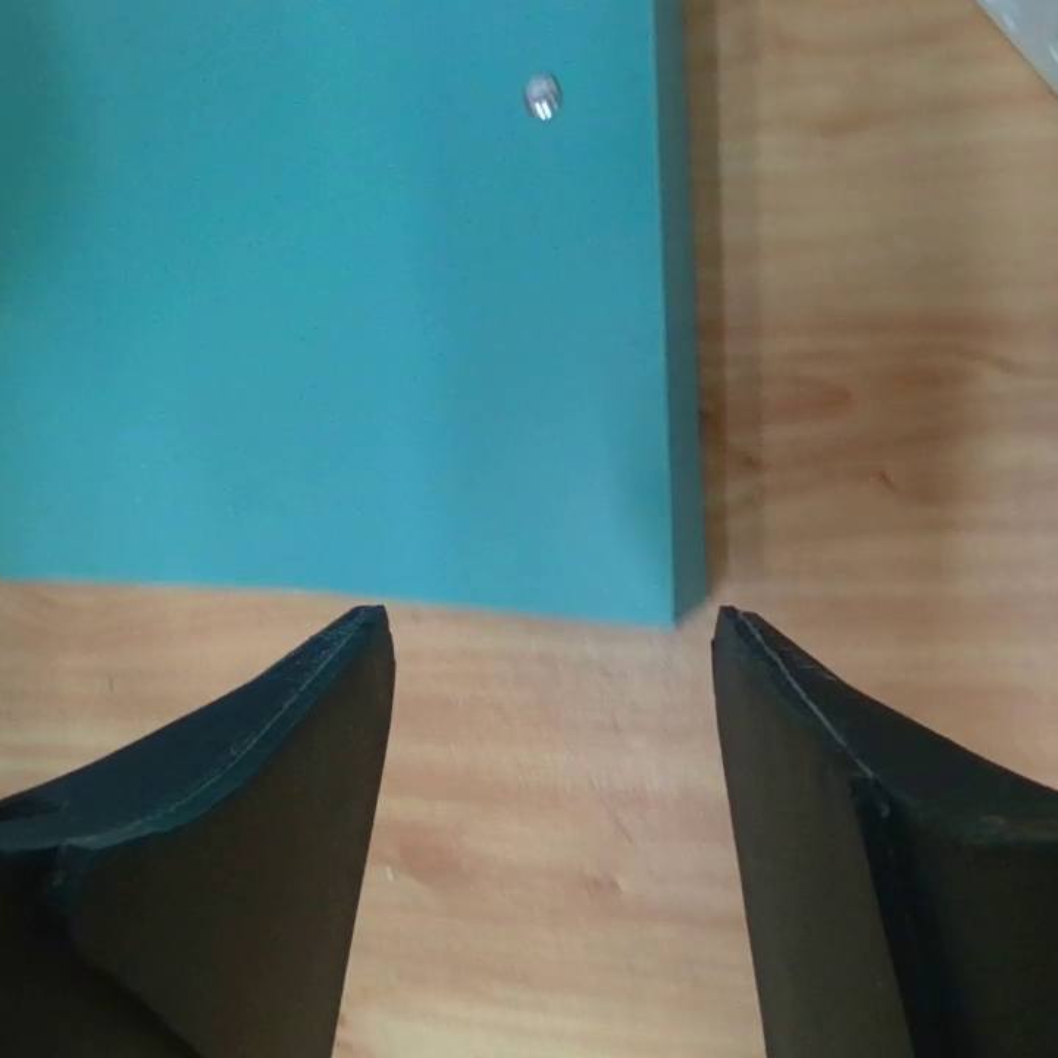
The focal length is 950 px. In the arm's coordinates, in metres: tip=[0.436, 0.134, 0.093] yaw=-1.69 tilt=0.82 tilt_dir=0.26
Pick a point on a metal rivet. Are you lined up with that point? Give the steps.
Metal rivet: at (541, 90)
Spot straight below the gripper: (646, 576)
Error right in the picture ≈ -0.022 m
Error up in the picture ≈ 0.099 m
Picture right, in the arm's axes = (cos(yaw), sin(yaw)) = (cos(-1.69), sin(-1.69)) = (-0.119, -0.993)
Picture up, in the arm's axes = (-sin(yaw), cos(yaw)) = (0.993, -0.119)
Move = error right · picture right + error up · picture up = -0.022 · (-0.119, -0.993) + 0.099 · (0.993, -0.119) = (0.101, 0.010) m
Target = tip + move = (0.436, 0.134) + (0.101, 0.010) = (0.537, 0.144) m
Length of the move = √(0.101² + 0.010²) = 0.101 m
Lined up (within 0.02 m)? 0.101 ≥ 0.02, so no
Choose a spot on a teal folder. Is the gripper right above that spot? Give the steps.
Teal folder: at (319, 281)
Spot straight below the gripper: (646, 576)
Error right in the picture ≈ -0.084 m
Error up in the picture ≈ 0.065 m
Picture right, in the arm's axes = (cos(yaw), sin(yaw)) = (cos(-1.69), sin(-1.69)) = (-0.119, -0.993)
Picture up, in the arm's axes = (-sin(yaw), cos(yaw)) = (0.993, -0.119)
Move = error right · picture right + error up · picture up = -0.084 · (-0.119, -0.993) + 0.065 · (0.993, -0.119) = (0.075, 0.076) m
Target = tip + move = (0.436, 0.134) + (0.075, 0.076) = (0.511, 0.210) m
Length of the move = √(0.075² + 0.076²) = 0.107 m
Lined up (within 0.02 m)? 0.107 ≥ 0.02, so no
